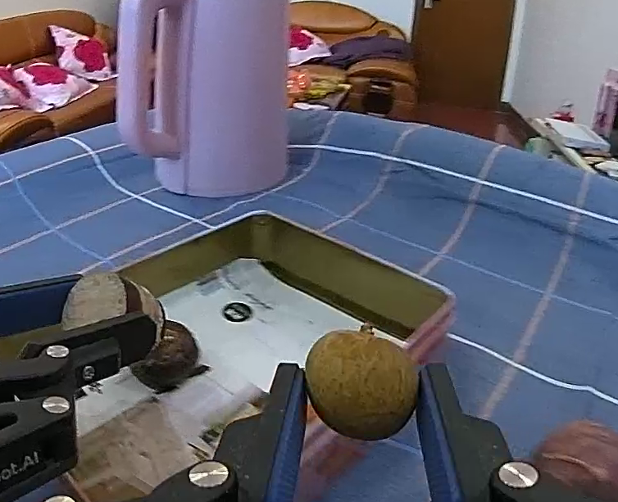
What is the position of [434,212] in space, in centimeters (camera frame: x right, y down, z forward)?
(10.7, -3.3, 42.1)

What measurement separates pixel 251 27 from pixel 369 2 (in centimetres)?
395.9

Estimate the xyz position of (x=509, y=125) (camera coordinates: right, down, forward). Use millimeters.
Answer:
(1578, -1002, 3694)

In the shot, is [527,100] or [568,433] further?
[527,100]

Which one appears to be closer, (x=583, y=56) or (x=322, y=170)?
(x=322, y=170)

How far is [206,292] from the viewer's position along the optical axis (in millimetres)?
315

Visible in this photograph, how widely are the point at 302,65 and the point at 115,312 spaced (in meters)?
3.318

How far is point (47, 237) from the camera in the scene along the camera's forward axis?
375 mm

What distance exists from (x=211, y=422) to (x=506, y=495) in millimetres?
186

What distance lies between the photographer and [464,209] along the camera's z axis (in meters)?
0.412

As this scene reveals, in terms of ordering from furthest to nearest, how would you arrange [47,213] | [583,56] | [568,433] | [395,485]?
[583,56]
[47,213]
[395,485]
[568,433]

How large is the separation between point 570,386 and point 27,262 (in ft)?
1.242

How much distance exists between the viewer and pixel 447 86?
13.491 ft

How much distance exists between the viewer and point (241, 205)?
1.444 ft

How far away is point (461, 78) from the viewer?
405.8 centimetres

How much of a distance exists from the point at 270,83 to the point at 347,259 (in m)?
0.219

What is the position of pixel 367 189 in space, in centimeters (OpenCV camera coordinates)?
(5.4, -5.7, 46.3)

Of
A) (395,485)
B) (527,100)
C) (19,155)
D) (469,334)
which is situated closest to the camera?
(395,485)

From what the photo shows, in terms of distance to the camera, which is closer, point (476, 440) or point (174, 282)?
point (476, 440)

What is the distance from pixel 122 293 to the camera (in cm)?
17.7

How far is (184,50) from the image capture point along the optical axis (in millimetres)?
395

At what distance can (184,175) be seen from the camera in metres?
0.453

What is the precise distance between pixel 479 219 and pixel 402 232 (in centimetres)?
6.5
